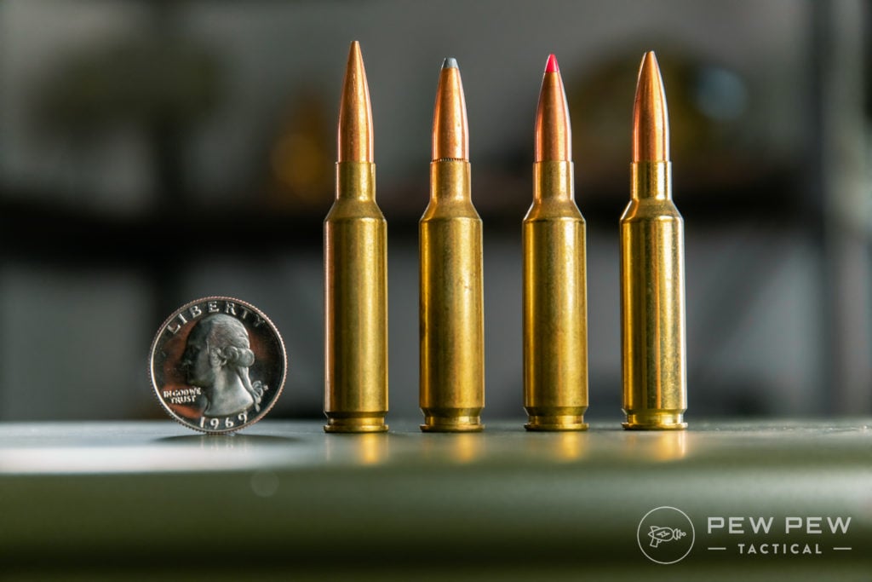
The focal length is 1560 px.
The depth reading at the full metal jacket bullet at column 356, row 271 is 11in.
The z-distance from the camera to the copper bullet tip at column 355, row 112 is 11in.
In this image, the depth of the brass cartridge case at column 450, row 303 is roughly 11in.
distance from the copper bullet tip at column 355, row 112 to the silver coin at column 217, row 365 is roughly 2in
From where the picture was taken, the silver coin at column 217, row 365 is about 11in away.
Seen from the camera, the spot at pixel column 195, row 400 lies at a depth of 11in.
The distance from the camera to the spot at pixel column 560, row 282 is 11in.
